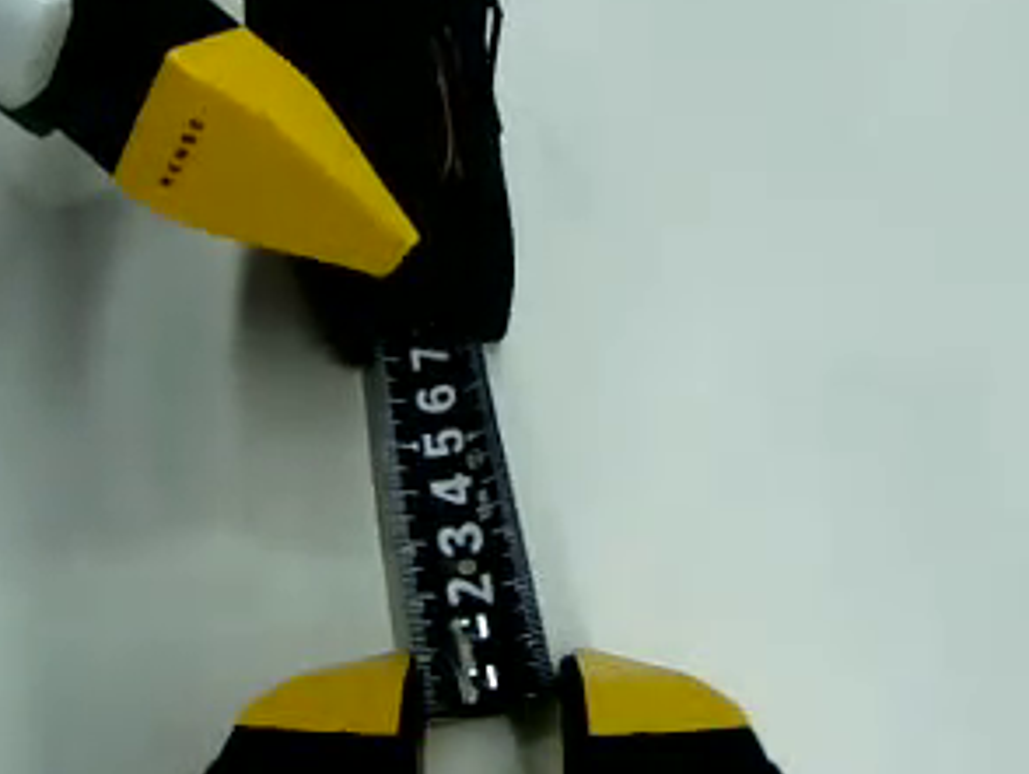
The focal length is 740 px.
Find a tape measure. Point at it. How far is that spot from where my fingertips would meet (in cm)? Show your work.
Where the fingertips would meet: pixel (521, 649), depth ≈ 12.5 cm
Tape measure: pixel (467, 600), depth ≈ 12.1 cm
Ahead = object depth − fingertip depth = 12.1 − 12.5 = -0.4 cm
Right of the fingertips ≈ -1.0 cm
Down from the fingertips ≈ -1.2 cm
Distance = √(ahead² + right² + down²) = √((-0.4)² + (-1.0)² + (-1.2)²) = 1.6 cm
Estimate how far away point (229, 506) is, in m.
0.148
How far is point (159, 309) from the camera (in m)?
0.180
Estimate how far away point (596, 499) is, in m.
0.144
